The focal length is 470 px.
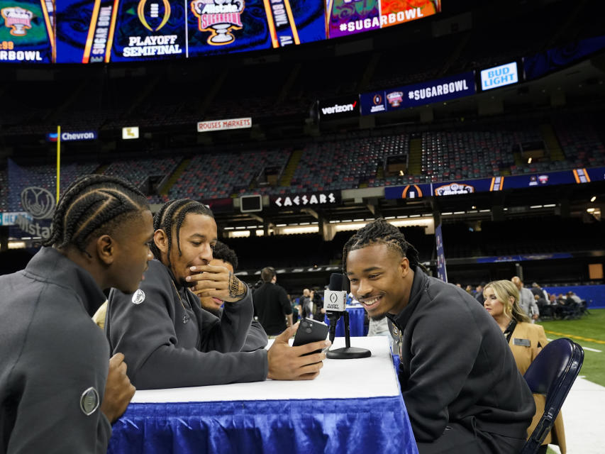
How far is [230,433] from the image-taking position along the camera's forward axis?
4.09ft

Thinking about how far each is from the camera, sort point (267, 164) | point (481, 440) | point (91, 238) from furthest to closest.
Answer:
point (267, 164) > point (481, 440) > point (91, 238)

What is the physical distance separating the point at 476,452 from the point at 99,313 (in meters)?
1.82

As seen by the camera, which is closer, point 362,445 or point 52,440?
point 52,440

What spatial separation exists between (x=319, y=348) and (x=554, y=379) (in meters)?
1.07

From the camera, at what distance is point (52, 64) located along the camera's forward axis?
26.7 metres

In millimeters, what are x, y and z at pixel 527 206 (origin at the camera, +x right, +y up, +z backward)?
(12330, 1147, -26418)

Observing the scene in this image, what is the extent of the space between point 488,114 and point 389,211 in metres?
7.41

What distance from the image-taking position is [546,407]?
6.05 feet

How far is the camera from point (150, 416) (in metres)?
1.27

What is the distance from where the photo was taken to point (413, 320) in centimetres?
183

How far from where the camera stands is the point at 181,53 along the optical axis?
25438 mm

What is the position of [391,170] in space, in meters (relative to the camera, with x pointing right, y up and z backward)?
(4.57, 2.89, -24.48)

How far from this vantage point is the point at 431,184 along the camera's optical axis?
66.1 feet

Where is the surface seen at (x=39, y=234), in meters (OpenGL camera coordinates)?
(-5.71, -0.16, -10.13)

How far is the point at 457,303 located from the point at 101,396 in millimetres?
1313

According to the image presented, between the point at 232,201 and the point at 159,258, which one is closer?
the point at 159,258

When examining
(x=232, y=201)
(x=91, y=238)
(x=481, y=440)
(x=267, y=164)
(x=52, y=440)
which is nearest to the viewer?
(x=52, y=440)

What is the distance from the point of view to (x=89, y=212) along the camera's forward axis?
1046 mm

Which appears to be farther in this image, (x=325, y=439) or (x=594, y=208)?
(x=594, y=208)

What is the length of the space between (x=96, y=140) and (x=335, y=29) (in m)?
15.4

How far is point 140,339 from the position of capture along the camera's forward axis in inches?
54.9

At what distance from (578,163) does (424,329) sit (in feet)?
74.4
